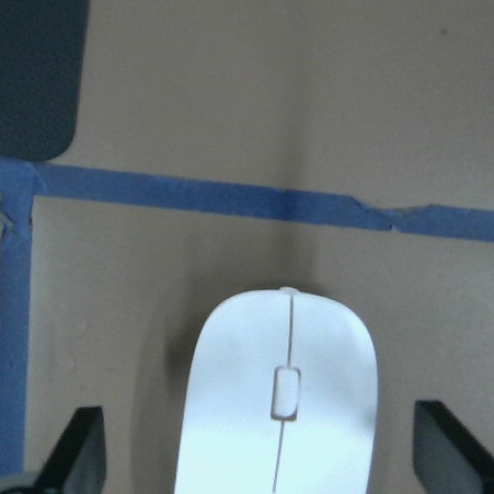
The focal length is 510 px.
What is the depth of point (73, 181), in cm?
15.4
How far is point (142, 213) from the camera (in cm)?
15.7
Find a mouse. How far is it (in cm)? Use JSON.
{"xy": [279, 417], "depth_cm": 14.7}
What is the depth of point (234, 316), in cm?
14.9
